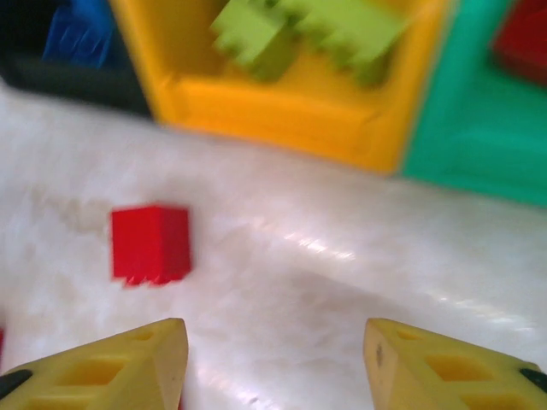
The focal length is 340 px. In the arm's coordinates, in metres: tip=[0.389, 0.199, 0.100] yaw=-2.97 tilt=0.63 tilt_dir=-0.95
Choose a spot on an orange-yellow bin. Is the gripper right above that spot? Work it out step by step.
Orange-yellow bin: pixel (316, 111)
Spot straight below the gripper: (325, 293)
Gap right in the picture: about 0.005 m (as if seen from straight overhead; perspective puts the point's pixel left of the landing spot)
Gap up in the picture: about 0.081 m
Picture right, in the arm's axes = (cos(yaw), sin(yaw)) = (cos(-2.97), sin(-2.97)) = (-0.985, -0.171)
Picture up, in the arm's axes = (-sin(yaw), cos(yaw)) = (0.171, -0.985)
Move = gap right * picture right + gap up * picture up = 0.005 * (-0.985, -0.171) + 0.081 * (0.171, -0.985) = (0.009, -0.081) m
Goal = tip + move = (0.389, 0.199) + (0.009, -0.081) = (0.398, 0.118) m
Length of the move = sqrt(0.009^2 + (-0.081)^2) = 0.081 m
Lined up (within 0.02 m)? 0.081 >= 0.02, so no
